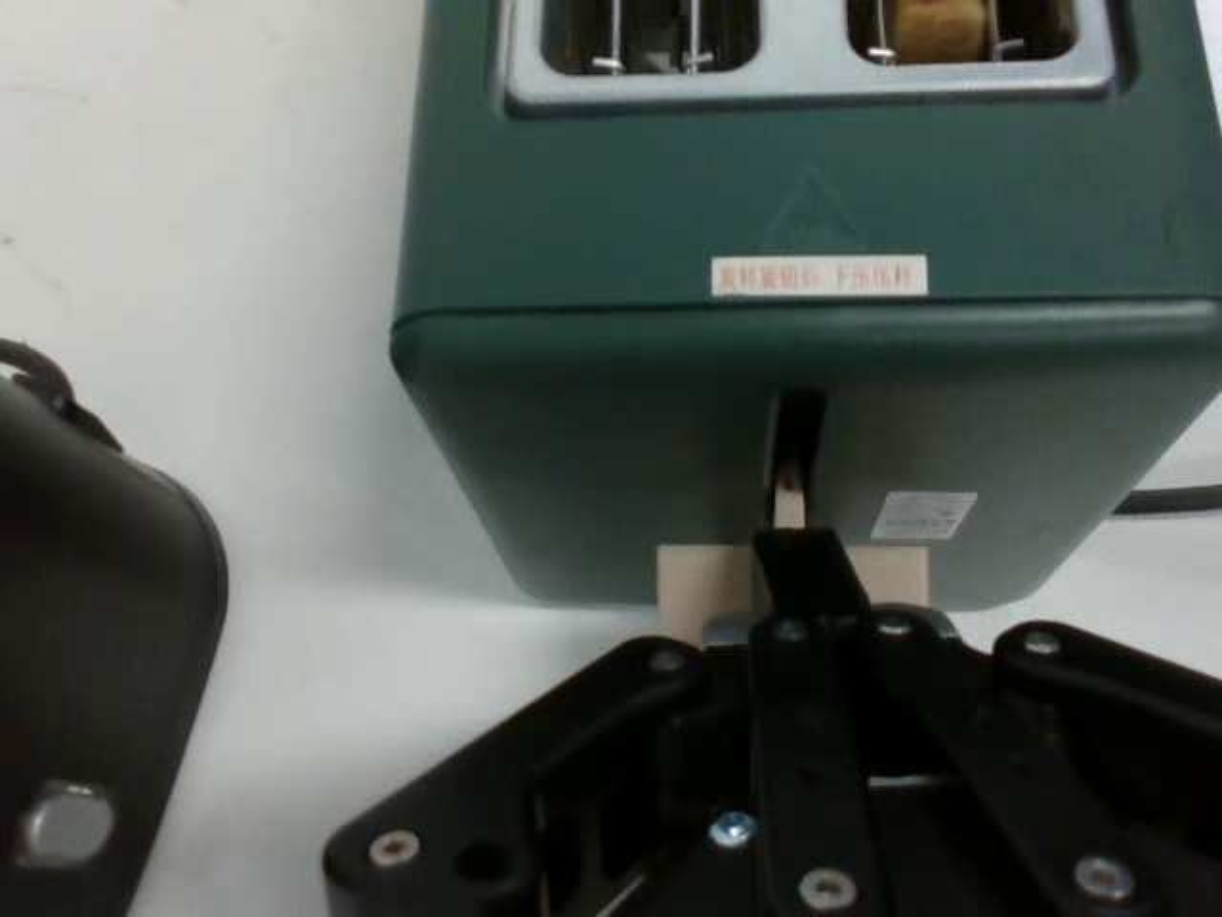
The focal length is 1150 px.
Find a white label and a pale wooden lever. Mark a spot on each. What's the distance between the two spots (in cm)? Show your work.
White label: pixel (820, 276), depth ≈ 16.4 cm
Pale wooden lever: pixel (789, 503), depth ≈ 20.5 cm
Difference in the image plane ≈ 3.4 cm
Depth difference = 20.5 - 16.4 = 4.1 cm
Distance = √(difference in the image plane² + depth difference²) = √(3.4² + 4.1²) = 5.3 cm
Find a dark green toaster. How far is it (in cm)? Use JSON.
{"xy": [804, 381], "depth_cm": 16.9}
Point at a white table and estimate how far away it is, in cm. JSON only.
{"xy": [209, 230], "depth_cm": 36.8}
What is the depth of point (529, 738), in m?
0.13
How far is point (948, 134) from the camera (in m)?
0.17
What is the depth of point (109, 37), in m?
0.40
